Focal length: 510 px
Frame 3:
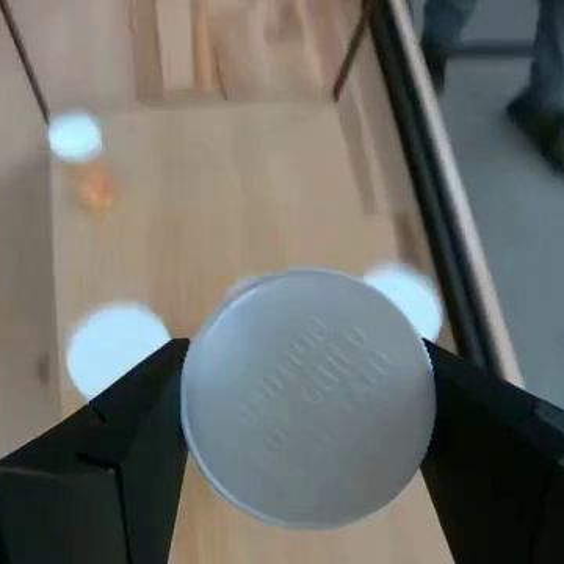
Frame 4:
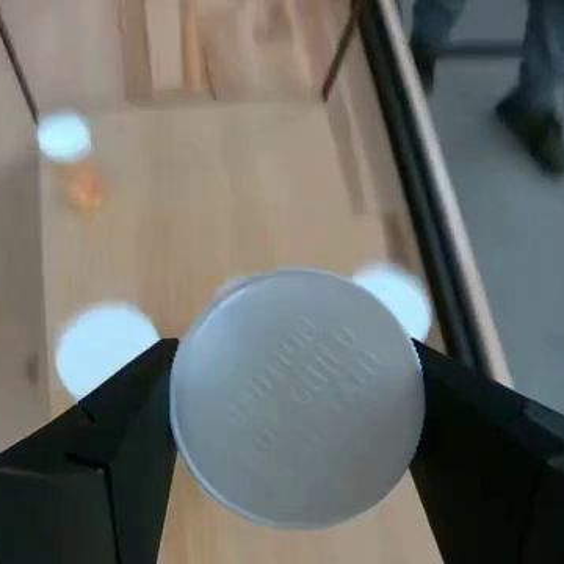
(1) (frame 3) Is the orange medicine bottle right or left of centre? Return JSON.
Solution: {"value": "left"}
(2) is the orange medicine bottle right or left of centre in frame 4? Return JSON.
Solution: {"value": "left"}
